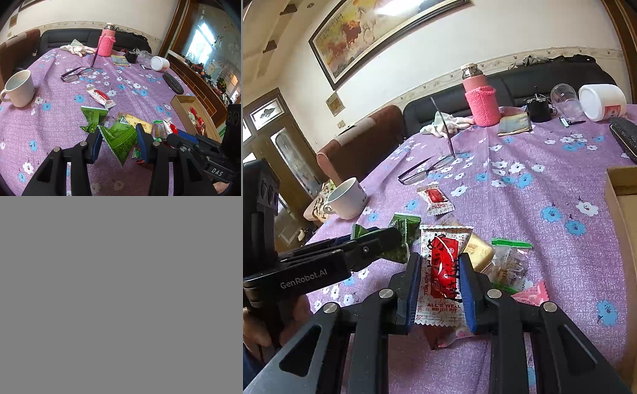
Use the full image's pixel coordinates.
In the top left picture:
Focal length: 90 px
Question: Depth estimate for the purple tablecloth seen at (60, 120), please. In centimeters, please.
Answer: It's roughly 15.6 centimeters from the lens.

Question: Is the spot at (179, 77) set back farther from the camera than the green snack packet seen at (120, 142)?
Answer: yep

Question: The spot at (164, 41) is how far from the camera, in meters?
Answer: Approximately 1.273 meters.

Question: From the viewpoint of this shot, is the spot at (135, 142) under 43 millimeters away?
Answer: nope

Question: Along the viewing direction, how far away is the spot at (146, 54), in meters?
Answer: Roughly 0.476 meters from the viewpoint.

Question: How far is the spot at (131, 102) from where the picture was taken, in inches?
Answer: Looks like 9.7 inches.

